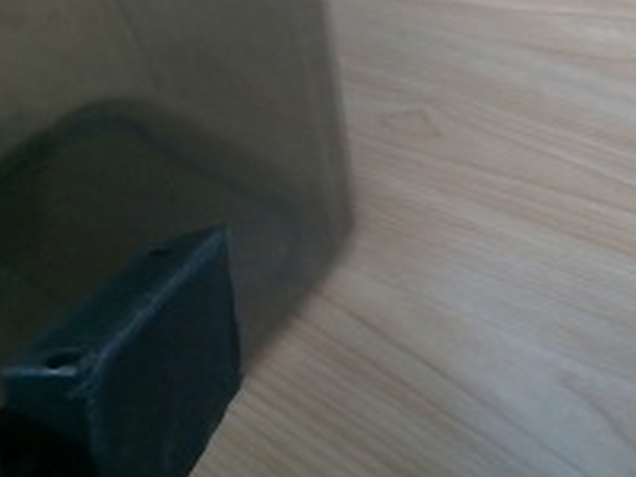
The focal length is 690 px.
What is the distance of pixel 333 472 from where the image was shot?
0.493 ft

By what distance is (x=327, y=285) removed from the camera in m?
0.181

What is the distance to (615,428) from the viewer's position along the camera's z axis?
140 mm

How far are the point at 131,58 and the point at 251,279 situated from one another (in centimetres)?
11.6

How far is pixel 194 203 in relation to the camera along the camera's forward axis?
21.1 centimetres

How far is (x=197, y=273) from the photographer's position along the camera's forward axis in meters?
0.093

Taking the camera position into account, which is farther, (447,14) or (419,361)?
(447,14)

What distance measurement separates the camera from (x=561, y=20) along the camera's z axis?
228 mm

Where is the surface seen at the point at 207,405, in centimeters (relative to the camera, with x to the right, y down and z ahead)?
(-1.4, 2.2, 9.6)

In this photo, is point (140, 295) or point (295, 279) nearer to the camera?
point (140, 295)

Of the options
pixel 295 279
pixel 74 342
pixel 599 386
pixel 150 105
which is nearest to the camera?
pixel 74 342

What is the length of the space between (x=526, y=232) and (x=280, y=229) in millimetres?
68

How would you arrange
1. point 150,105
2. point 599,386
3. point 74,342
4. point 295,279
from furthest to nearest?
point 150,105 → point 295,279 → point 599,386 → point 74,342

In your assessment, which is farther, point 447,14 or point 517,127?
point 447,14

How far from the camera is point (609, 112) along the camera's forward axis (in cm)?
19.7

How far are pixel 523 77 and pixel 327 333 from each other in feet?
0.351

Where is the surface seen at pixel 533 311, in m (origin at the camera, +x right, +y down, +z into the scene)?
(0.052, 0.018, 0.162)

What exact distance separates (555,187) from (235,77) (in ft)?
0.386

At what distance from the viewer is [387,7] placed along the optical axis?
253 mm

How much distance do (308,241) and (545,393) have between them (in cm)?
7.6

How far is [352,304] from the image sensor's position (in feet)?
0.576

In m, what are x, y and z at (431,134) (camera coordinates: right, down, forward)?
(0.035, -0.032, 0.207)

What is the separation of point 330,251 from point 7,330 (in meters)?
0.087
